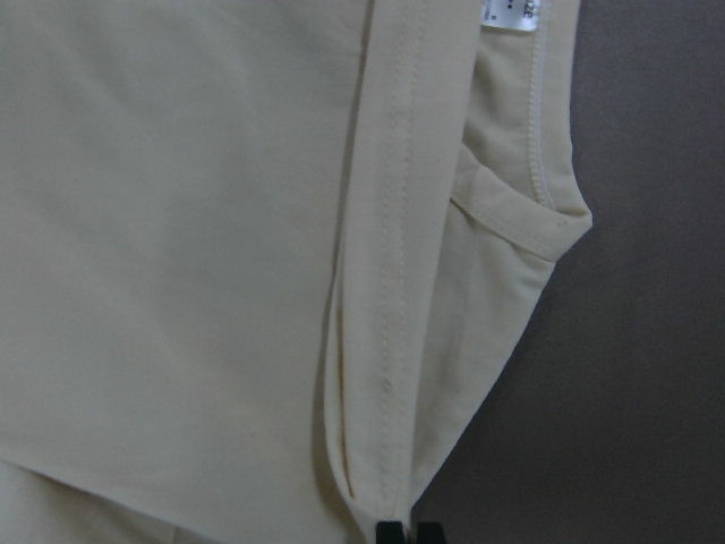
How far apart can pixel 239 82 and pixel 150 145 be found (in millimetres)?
40

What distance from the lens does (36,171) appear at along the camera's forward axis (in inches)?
7.30

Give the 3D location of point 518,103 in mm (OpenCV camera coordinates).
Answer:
(59, -64, 201)

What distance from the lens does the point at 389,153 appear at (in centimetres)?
19.2

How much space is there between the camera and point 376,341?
17.8cm

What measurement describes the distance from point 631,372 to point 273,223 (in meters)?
0.144

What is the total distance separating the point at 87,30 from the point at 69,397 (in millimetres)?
134

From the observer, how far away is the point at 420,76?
0.194m

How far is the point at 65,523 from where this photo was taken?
176mm

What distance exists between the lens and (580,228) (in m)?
0.194

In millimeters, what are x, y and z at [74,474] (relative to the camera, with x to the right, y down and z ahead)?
(-99, 70, 179)

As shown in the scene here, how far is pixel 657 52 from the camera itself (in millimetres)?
205

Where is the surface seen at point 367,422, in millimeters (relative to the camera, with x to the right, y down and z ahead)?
(1, 50, 172)

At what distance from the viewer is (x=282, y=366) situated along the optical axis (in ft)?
0.615

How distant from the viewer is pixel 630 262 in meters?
0.199

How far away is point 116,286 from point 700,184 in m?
0.220

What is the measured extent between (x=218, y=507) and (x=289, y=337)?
0.208ft

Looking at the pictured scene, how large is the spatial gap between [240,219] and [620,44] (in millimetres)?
162
